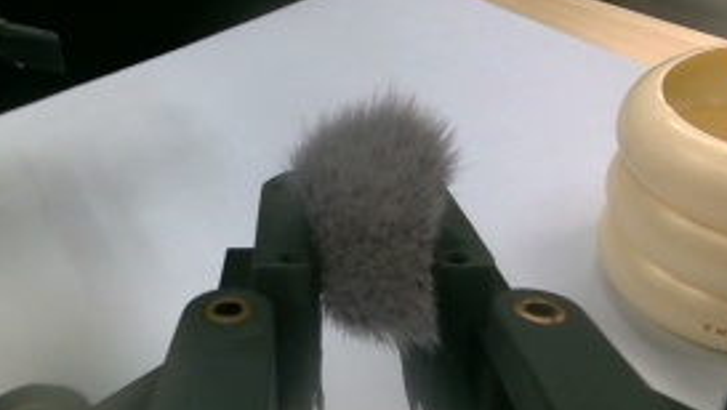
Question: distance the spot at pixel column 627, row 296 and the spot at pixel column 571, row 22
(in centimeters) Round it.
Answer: 34 cm

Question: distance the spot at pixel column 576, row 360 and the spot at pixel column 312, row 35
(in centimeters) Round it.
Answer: 51 cm

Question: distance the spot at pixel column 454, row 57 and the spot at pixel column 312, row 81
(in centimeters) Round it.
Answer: 12 cm

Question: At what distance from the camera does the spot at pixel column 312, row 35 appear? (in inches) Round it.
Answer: 21 in

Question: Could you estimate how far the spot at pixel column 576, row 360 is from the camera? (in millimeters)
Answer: 65 mm

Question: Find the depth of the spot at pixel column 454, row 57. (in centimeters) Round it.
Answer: 48 cm

